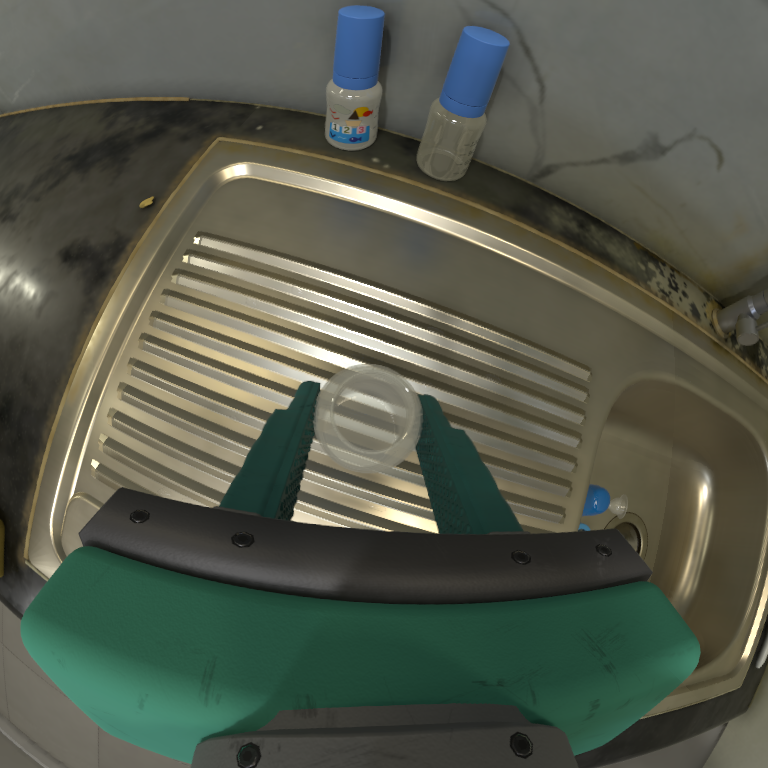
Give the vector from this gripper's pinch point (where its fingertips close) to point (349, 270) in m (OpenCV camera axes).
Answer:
(-0.021, -0.116, 0.115)

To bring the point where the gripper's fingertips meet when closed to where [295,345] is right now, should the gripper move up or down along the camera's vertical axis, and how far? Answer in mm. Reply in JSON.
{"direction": "up", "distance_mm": 45}

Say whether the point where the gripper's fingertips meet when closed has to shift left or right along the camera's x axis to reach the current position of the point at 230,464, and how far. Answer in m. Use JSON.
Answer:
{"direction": "left", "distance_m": 0.111}

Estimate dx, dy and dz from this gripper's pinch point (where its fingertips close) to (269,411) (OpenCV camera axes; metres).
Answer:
(-0.082, 0.008, 0.077)

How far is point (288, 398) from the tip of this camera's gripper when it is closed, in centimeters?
10.1

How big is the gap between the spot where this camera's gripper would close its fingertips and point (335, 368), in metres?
0.100

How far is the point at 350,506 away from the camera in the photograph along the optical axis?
27.5 centimetres

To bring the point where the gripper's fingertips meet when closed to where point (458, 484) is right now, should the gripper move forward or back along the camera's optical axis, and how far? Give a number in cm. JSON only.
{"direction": "back", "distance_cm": 8.8}

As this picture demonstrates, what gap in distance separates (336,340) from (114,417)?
0.209 metres

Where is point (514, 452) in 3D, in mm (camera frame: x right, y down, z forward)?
(112, 59, 300)

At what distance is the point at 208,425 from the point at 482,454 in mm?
225

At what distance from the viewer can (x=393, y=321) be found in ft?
1.022

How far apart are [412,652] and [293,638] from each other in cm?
1.8

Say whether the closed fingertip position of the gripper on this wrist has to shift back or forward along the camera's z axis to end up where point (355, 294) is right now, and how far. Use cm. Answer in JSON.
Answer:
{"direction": "forward", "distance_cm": 11.0}

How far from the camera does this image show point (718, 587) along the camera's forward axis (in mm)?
368

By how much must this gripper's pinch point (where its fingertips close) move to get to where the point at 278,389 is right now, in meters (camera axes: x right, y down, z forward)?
(-0.074, -0.009, 0.078)

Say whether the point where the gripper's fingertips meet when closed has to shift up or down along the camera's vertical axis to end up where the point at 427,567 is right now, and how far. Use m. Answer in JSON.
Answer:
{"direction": "down", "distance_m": 0.023}

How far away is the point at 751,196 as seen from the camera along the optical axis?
0.725ft

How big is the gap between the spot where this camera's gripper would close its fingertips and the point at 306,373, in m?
0.101

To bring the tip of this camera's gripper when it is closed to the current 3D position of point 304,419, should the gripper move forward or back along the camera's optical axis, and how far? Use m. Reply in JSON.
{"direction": "back", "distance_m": 0.056}
